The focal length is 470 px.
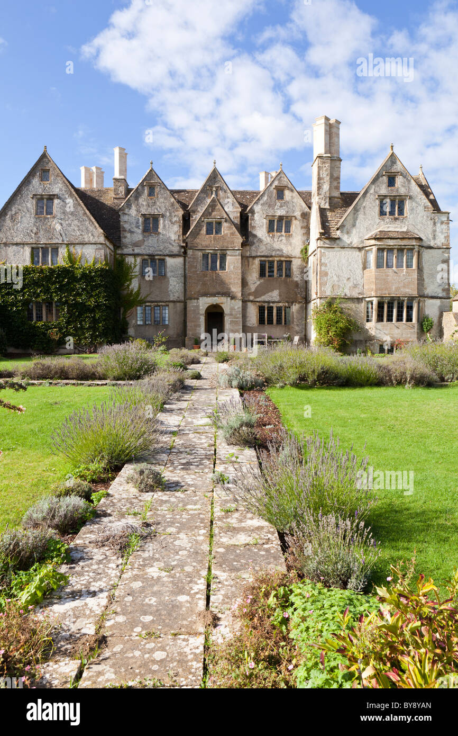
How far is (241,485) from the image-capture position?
5.00 metres

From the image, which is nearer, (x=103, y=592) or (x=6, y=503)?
(x=103, y=592)

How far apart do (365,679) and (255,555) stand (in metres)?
1.77

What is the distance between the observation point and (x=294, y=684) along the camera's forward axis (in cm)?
259

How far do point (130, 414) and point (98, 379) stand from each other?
30.8ft

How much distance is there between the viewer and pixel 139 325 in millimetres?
29406

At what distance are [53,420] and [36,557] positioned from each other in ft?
20.3

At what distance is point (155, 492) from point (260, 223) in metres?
26.5

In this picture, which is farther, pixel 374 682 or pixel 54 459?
pixel 54 459

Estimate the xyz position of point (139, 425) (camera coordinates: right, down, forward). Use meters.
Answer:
(-1.28, 0.83, 6.77)

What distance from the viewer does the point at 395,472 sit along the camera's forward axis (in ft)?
21.1

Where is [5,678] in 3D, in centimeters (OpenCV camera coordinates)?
(-116, 160, 245)

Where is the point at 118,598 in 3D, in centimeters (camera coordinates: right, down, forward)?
(-77, 161, 331)

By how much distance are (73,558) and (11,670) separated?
1.26m

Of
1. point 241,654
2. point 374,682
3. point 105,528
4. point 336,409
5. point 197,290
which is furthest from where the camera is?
point 197,290

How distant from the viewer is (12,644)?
271 centimetres

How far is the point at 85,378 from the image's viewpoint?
16.3m

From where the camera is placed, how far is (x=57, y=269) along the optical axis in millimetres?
26766

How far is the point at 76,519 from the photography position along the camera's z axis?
4773mm

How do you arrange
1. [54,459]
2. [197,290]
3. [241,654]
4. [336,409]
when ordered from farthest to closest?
1. [197,290]
2. [336,409]
3. [54,459]
4. [241,654]

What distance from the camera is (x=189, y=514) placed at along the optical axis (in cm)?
479

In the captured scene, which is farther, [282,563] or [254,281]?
[254,281]

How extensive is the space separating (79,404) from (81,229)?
1857 cm
